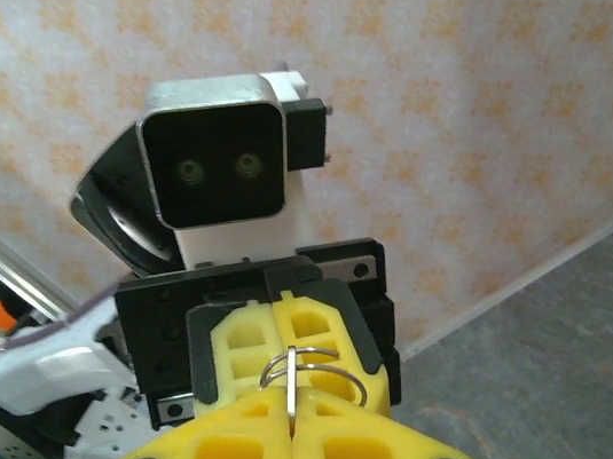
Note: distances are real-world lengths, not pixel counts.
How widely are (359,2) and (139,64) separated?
28.5cm

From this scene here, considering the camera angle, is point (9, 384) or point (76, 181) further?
point (76, 181)

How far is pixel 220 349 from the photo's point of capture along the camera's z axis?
4.90 inches

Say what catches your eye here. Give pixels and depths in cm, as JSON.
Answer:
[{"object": "key", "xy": [289, 386], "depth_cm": 8.5}]

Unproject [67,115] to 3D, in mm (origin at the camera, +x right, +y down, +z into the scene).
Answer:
(-322, -154, 594)

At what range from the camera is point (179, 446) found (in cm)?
6.7

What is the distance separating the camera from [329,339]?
0.420ft

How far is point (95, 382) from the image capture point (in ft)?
1.177

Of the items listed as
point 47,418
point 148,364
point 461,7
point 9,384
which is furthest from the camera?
point 461,7

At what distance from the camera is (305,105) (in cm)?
14.4

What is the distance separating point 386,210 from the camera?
658 mm

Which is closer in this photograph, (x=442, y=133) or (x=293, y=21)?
(x=293, y=21)

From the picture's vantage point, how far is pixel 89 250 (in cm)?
67.9

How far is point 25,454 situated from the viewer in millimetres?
388

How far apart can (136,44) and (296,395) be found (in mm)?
584

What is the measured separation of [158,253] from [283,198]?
0.104 metres

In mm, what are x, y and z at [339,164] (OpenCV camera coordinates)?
(46, -91, 628)

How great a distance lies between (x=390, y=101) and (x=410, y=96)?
2.7 centimetres
